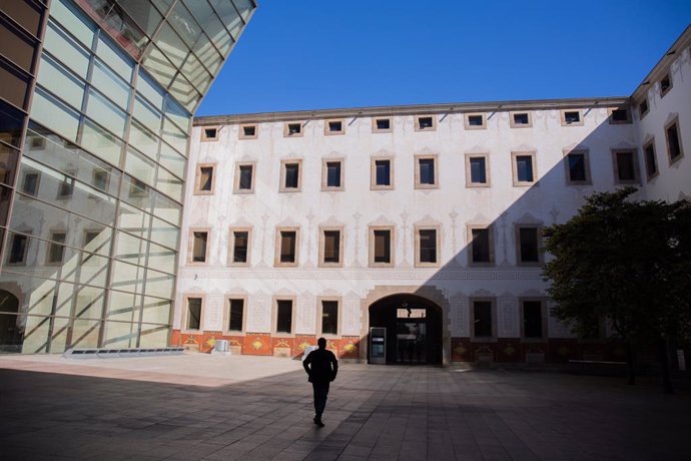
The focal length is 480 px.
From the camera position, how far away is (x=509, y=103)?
2662 cm

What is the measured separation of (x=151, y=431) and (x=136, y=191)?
15.4 meters

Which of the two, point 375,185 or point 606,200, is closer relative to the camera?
point 606,200

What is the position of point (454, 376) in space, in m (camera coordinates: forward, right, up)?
(19.80, 4.50, -6.04)

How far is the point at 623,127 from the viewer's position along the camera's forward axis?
25844mm

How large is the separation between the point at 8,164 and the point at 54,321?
5532mm

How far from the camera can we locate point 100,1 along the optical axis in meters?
17.4

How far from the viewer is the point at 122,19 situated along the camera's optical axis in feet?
60.8

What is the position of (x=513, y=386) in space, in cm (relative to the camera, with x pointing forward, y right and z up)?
(1574, 553, -513)

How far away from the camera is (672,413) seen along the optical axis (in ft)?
33.4

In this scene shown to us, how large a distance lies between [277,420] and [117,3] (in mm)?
16840

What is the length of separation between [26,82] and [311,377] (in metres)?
12.9

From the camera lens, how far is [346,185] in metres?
27.2

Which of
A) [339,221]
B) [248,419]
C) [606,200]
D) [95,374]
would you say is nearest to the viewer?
[248,419]

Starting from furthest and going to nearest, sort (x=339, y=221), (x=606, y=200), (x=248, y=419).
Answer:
(x=339, y=221)
(x=606, y=200)
(x=248, y=419)

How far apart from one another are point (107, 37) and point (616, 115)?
25185 mm

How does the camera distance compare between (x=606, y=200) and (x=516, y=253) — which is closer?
(x=606, y=200)

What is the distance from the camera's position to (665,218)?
15875mm

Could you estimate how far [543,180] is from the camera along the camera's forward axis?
2564 cm

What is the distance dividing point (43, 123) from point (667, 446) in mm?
17738

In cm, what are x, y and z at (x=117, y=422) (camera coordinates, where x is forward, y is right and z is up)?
(753, -359, -302)

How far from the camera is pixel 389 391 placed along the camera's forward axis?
1373 cm

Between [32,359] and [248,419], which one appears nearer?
[248,419]
